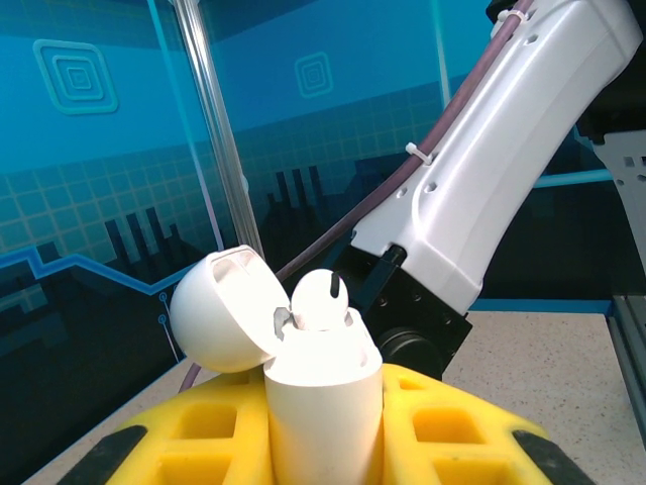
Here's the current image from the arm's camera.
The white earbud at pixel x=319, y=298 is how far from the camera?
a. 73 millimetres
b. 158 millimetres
a
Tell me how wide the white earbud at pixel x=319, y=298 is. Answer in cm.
1.1 centimetres.
